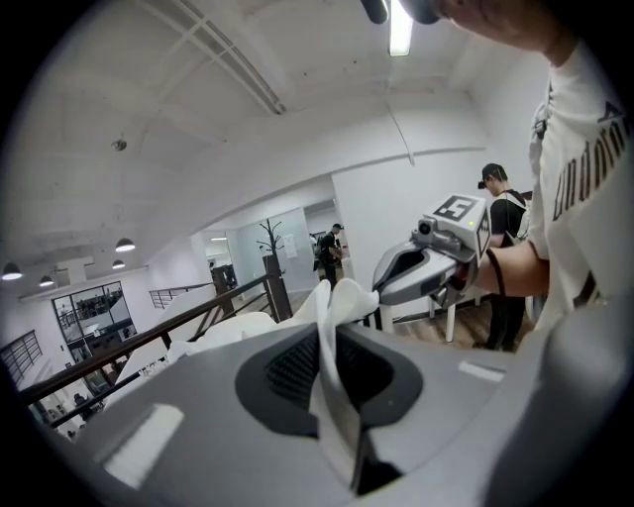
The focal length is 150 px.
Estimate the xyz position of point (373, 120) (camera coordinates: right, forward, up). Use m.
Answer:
(0.713, 1.510, 1.710)

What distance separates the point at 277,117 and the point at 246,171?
100.1 centimetres

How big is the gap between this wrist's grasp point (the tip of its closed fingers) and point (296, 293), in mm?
4465

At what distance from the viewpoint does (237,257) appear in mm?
4522

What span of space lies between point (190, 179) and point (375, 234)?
3.825 metres

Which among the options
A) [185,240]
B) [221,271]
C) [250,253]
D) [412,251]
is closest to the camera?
[412,251]

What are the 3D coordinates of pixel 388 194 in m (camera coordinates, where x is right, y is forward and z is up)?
(0.861, 1.687, 0.704)

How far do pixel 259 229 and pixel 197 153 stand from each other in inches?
101.32

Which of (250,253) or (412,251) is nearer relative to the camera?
(412,251)

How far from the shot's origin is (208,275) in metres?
3.330

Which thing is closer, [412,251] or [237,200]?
[412,251]

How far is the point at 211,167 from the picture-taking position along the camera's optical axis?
7.451ft

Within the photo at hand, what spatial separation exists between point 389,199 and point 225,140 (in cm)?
296.4

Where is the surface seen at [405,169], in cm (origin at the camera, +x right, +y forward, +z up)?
(107.0, 156.5, 101.1)

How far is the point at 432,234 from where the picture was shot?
0.188 metres

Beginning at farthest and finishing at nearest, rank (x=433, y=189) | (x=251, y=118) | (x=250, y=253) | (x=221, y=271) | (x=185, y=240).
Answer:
1. (x=250, y=253)
2. (x=185, y=240)
3. (x=221, y=271)
4. (x=251, y=118)
5. (x=433, y=189)

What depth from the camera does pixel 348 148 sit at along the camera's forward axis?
1671 millimetres

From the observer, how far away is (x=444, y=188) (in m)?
1.481

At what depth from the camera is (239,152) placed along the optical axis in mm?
2066

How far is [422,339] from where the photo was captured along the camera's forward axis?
4.514 ft

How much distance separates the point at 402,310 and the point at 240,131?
3.842 meters

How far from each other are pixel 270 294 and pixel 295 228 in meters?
2.423

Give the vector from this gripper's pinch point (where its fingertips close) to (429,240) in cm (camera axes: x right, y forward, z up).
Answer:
(15.5, 8.2, 7.0)

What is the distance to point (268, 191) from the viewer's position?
2054mm

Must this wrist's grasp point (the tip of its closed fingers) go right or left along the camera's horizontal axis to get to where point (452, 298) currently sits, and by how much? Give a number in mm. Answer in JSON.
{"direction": "right", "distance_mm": 200}

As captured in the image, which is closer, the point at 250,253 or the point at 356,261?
the point at 356,261

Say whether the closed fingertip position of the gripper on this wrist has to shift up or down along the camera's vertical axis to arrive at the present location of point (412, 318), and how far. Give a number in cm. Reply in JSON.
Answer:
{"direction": "down", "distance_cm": 87.2}
